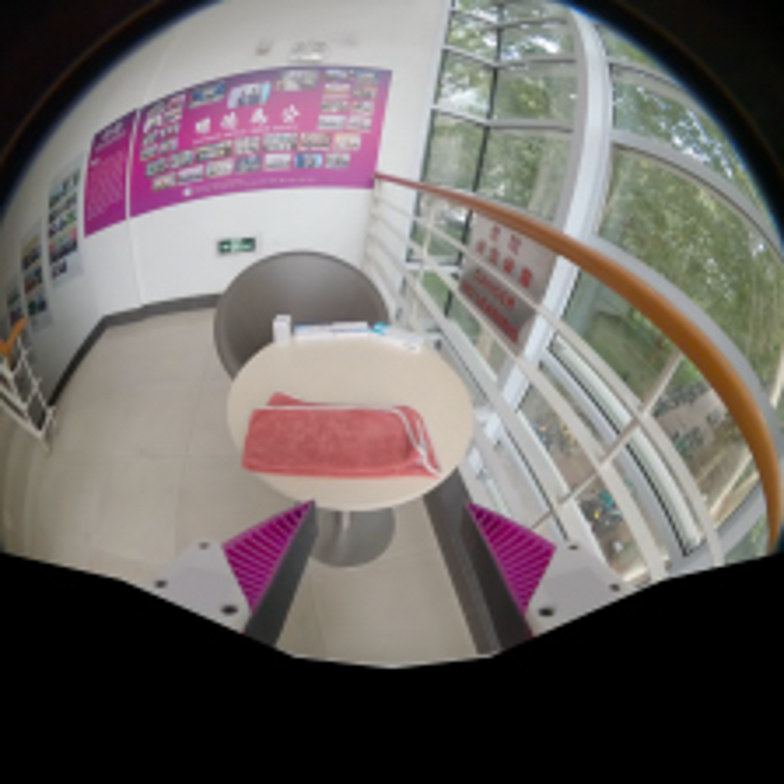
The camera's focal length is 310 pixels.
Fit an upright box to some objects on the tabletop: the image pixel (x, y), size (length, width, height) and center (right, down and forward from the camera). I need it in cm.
red towel: [288, 435]; [37.2, 18.8, 5.0]; [-10.3, 8.7, 59.7] cm

